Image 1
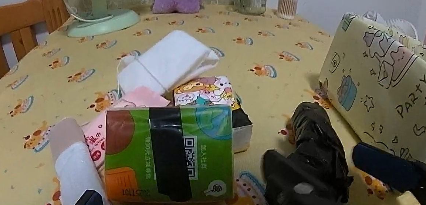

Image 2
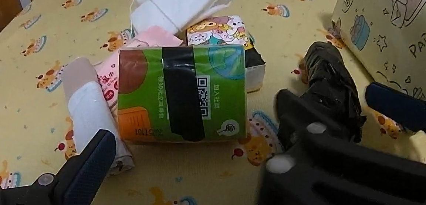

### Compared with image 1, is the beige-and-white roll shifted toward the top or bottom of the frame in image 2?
Top

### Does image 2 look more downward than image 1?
Yes

